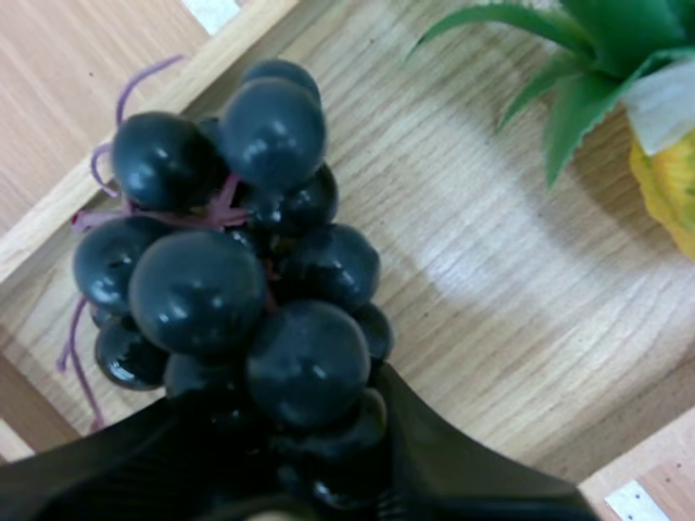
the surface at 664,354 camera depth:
12.4 cm
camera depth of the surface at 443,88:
11.6 cm
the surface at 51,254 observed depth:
12.3 cm
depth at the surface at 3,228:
13.8 cm
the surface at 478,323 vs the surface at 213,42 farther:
The surface at 478,323
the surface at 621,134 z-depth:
11.5 cm
